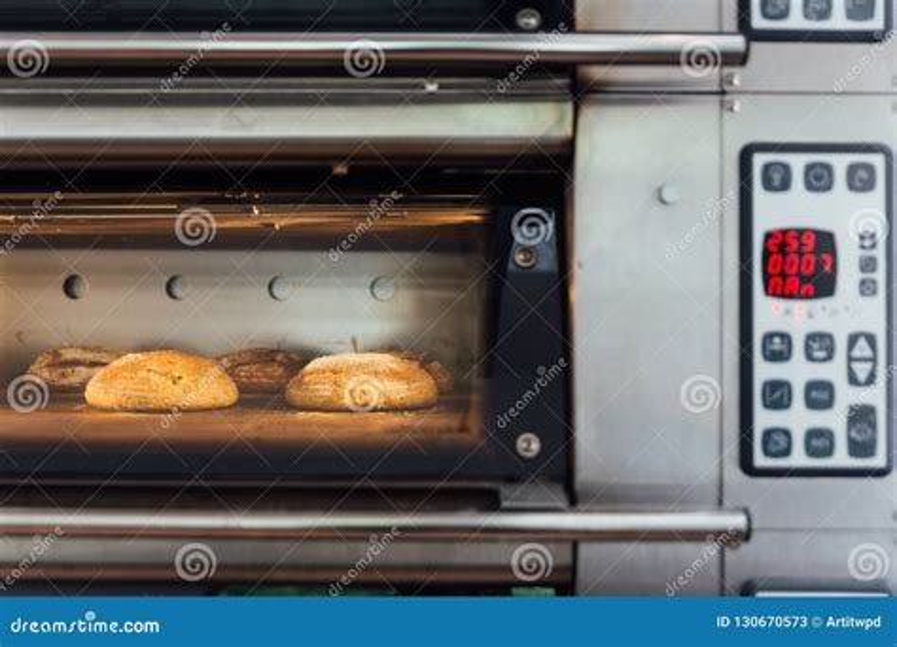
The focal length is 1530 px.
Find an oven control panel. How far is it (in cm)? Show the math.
Location: (816, 311)
Edges: (816, 148), (816, 473)
Size in pixels = 473 - 148 = 325 px
Actual size ≈ 33.9 cm
Depth = focal length × actual size / size in pixels = 1530 × 33.9 / 325 = 159.6 cm
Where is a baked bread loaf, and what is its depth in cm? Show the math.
Location: (161, 383)
Edges: (87, 384), (235, 384)
Size in pixels = 235 - 87 = 148 px
Actual size ≈ 16.7 cm
Depth = focal length × actual size / size in pixels = 1530 × 16.7 / 148 = 172.6 cm
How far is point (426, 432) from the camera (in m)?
1.63
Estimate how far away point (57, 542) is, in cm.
159.9
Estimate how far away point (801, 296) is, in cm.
159.0
